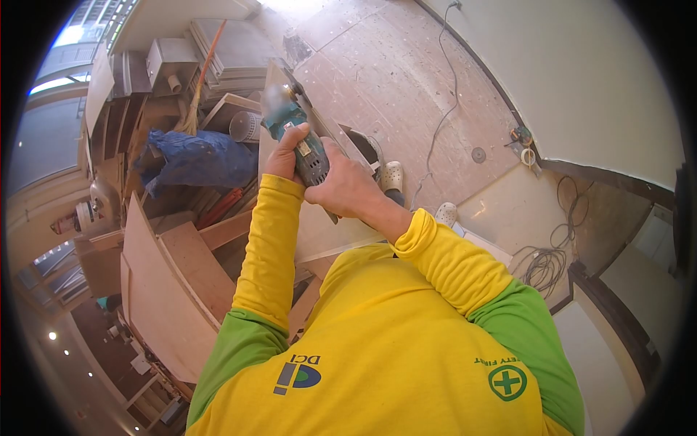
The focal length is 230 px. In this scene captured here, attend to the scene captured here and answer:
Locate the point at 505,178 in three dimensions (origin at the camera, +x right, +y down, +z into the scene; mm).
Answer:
(900, -237, 1057)

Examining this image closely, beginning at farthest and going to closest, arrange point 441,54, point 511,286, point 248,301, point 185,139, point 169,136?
1. point 441,54
2. point 185,139
3. point 169,136
4. point 248,301
5. point 511,286

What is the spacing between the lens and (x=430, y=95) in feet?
3.387

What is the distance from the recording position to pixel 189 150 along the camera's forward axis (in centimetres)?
68.0

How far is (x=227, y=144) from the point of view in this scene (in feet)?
3.048

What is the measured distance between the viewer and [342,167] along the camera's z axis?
1.008ft

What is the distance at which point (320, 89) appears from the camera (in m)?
1.161

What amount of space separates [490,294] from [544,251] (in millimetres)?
1396

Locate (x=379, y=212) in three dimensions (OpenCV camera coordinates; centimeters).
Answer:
(3.8, -0.9, 28.5)

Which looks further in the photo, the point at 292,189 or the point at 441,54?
the point at 441,54

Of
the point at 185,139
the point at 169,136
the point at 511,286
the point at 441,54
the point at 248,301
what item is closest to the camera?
the point at 511,286

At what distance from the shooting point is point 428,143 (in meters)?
1.115

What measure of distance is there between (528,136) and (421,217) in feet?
3.794

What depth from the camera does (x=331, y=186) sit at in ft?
0.993

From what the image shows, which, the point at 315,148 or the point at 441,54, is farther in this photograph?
the point at 441,54

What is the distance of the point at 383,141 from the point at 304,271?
1001mm

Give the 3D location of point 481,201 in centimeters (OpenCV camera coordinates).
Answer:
(75.4, -10.4, 113.4)

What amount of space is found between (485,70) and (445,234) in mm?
1261

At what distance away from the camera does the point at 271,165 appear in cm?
31.2

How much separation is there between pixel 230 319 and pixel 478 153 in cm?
127.0

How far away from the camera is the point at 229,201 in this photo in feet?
4.637

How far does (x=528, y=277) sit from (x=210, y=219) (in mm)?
2376

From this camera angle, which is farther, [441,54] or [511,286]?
[441,54]
